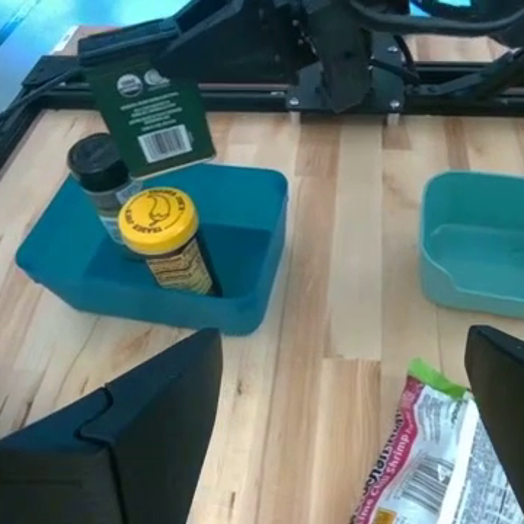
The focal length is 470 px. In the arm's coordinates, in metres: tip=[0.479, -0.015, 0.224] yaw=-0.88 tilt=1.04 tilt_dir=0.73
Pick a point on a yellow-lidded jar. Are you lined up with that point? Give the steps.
Yellow-lidded jar: pixel (162, 232)
Where the gripper would land if lowered vertically: below the picture
Offset right in the picture ≈ -0.109 m
Offset up in the picture ≈ 0.147 m
Picture right, in the arm's axes = (cos(yaw), sin(yaw)) = (cos(-0.88), sin(-0.88)) = (0.637, -0.771)
Picture up, in the arm's axes = (-sin(yaw), cos(yaw)) = (0.771, 0.637)
Move = offset right × picture right + offset up × picture up = -0.109 × (0.637, -0.771) + 0.147 × (0.771, 0.637) = (0.044, 0.178) m
New position = tip + move = (0.479, -0.015) + (0.044, 0.178) = (0.523, 0.163) m
Length of the move = √(0.044² + 0.178²) = 0.183 m
Lined up (within 0.02 m)? 0.183 ≥ 0.02, so no
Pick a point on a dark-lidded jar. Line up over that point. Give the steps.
Dark-lidded jar: pixel (101, 166)
Where the gripper would land if lowered vertically: below the picture
Offset right in the picture ≈ -0.167 m
Offset up in the picture ≈ 0.215 m
Picture right, in the arm's axes = (cos(yaw), sin(yaw)) = (cos(-0.88), sin(-0.88)) = (0.637, -0.771)
Picture up, in the arm's axes = (-sin(yaw), cos(yaw)) = (0.771, 0.637)
Move = offset right × picture right + offset up × picture up = -0.167 × (0.637, -0.771) + 0.215 × (0.771, 0.637) = (0.059, 0.266) m
New position = tip + move = (0.479, -0.015) + (0.059, 0.266) = (0.538, 0.251) m
Length of the move = √(0.059² + 0.266²) = 0.272 m
Lined up already (within 0.02 m)? 0.272 ≥ 0.02, so no
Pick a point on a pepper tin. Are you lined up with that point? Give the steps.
Pepper tin: pixel (150, 99)
Where the gripper would land if lowered vertically: below the picture
Offset right in the picture ≈ -0.107 m
Offset up in the picture ≈ 0.194 m
Picture right, in the arm's axes = (cos(yaw), sin(yaw)) = (cos(-0.88), sin(-0.88)) = (0.637, -0.771)
Picture up, in the arm's axes = (-sin(yaw), cos(yaw)) = (0.771, 0.637)
Move = offset right × picture right + offset up × picture up = -0.107 × (0.637, -0.771) + 0.194 × (0.771, 0.637) = (0.081, 0.206) m
New position = tip + move = (0.479, -0.015) + (0.081, 0.206) = (0.560, 0.191) m
Length of the move = √(0.081² + 0.206²) = 0.221 m
Lined up (within 0.02 m)? 0.221 ≥ 0.02, so no
